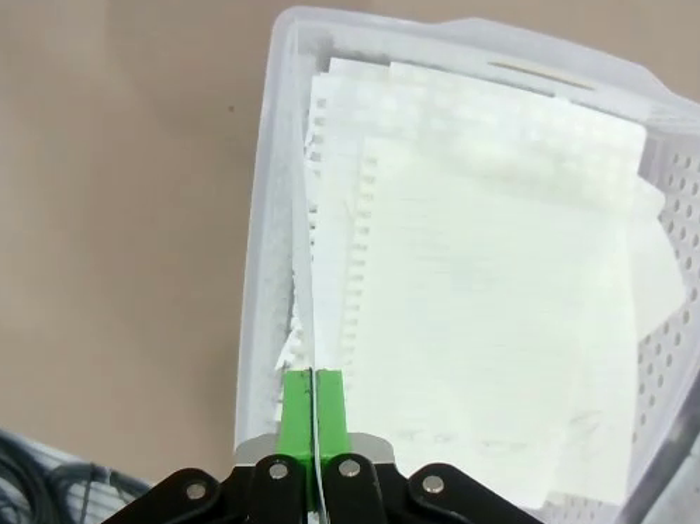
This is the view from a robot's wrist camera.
- Between the spot at pixel (264, 143) and the spot at pixel (533, 101), which is further from where the shot was taken?
- the spot at pixel (533, 101)
- Between the spot at pixel (130, 319) and the basket near (264, 219), which is further from where the shot was taken?
- the spot at pixel (130, 319)
- Between the spot at pixel (249, 322) and the spot at pixel (409, 305), which is further from where the shot was taken?
- the spot at pixel (409, 305)
- Between the spot at pixel (422, 483) and the spot at pixel (364, 31), which is further from where the shot was taken?
- the spot at pixel (364, 31)
- What's the spatial distance between the spot at pixel (364, 31) and the basket near (264, 219)? No need to be exact.
- 83 millimetres
